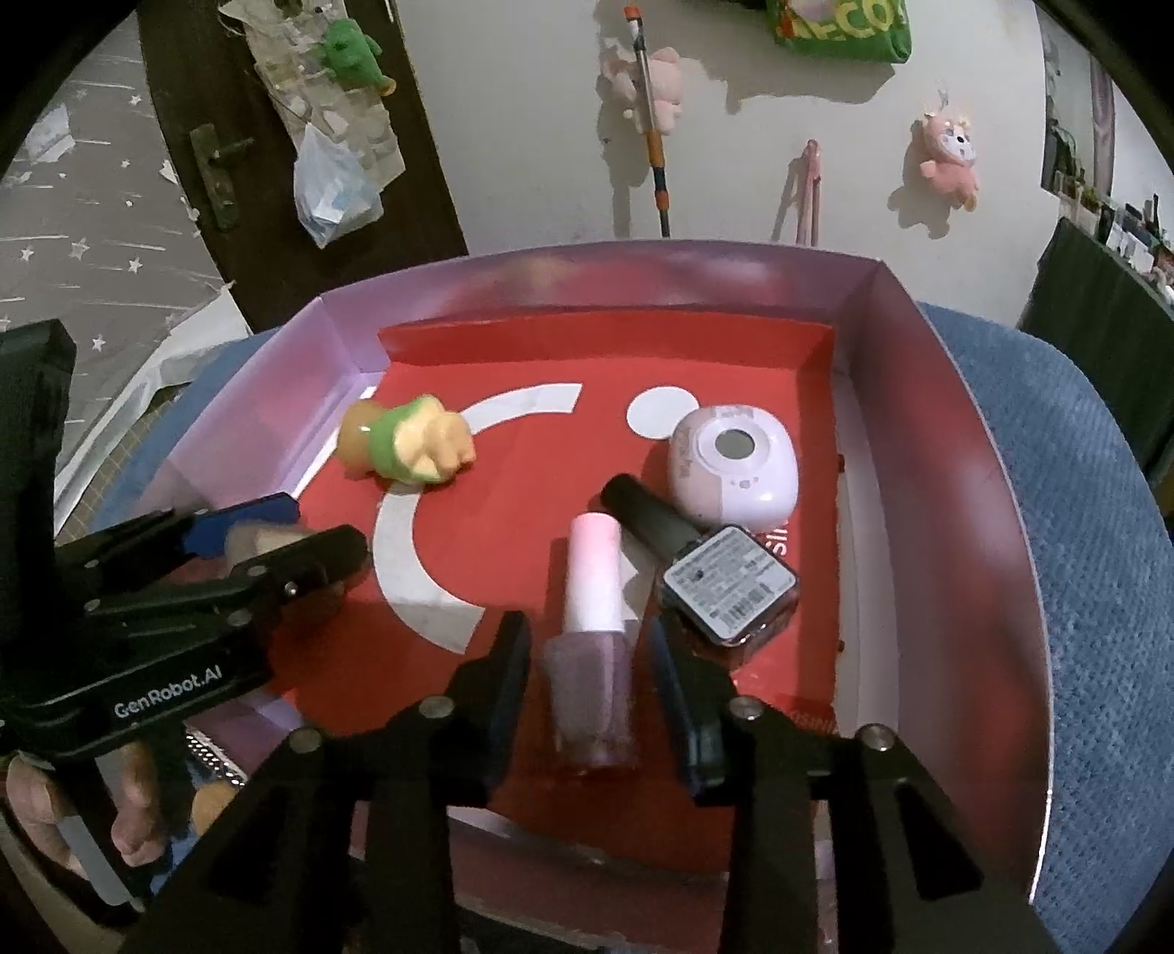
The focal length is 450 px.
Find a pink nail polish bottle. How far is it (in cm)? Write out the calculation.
Position in the image: (588, 660)
Edges: (548, 642), (628, 641)
Apparent span = sqrt((628 - 548)**2 + (642 - 641)**2) = 80 px
True span ~ 2.0 cm
Distance from the camera = focal length * true span / apparent span = 450 * 2.0 / 80 = 11.2 cm
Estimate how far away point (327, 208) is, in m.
0.67
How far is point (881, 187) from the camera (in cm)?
73.8
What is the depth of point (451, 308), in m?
0.22
